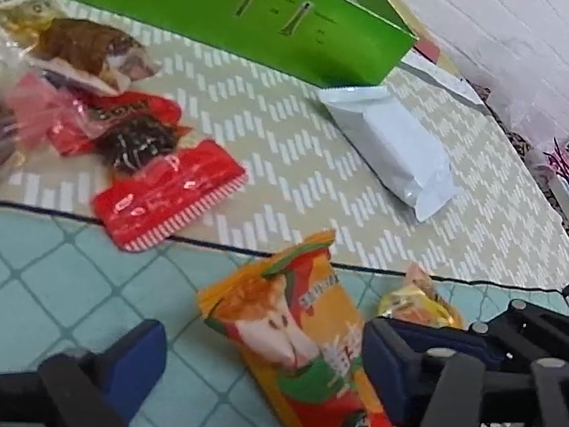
If the white packet at <389, 137> and the red packet at <170, 202> swapped places, would the white packet at <389, 137> end up closer to the camera than it is now?
Answer: yes
If the white packet at <389, 137>'s image x-coordinate (increasing rightward) were mistakenly reported using the red packet at <170, 202>'s, would the value be too large or too small?
Answer: too small
Which way should the wrist camera pan, right or left, to bring the red packet at <170, 202> to the middle of the image?
Answer: left
If someone denied that the white packet at <389, 137> is farther from the camera than the red packet at <170, 202>, would they be wrong or right?
Answer: wrong
